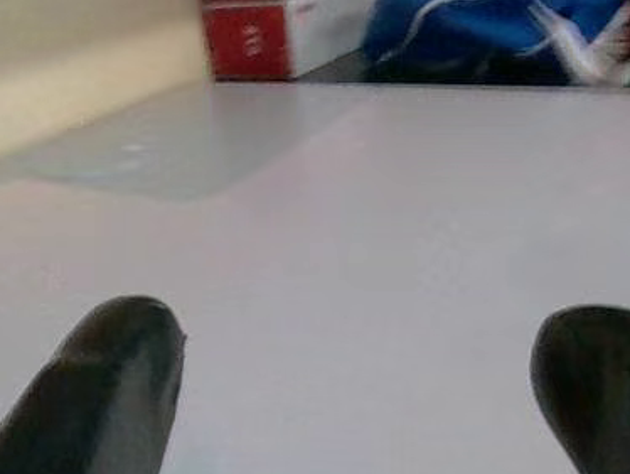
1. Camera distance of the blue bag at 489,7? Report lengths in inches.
31
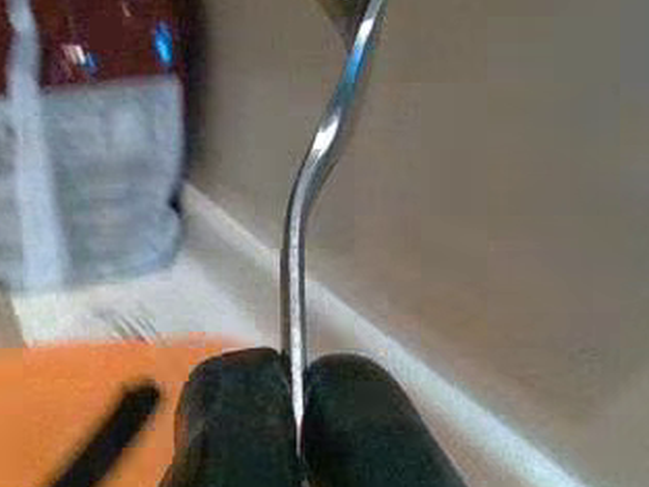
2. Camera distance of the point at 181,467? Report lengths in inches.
3
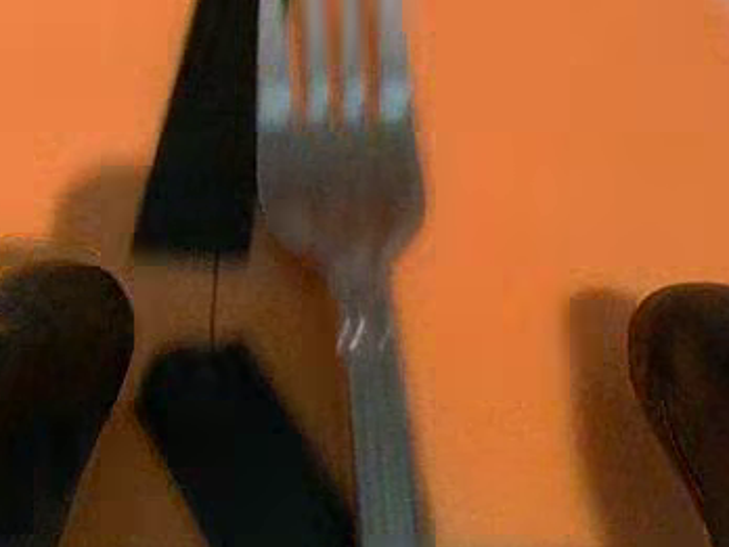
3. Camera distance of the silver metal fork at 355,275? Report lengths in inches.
4
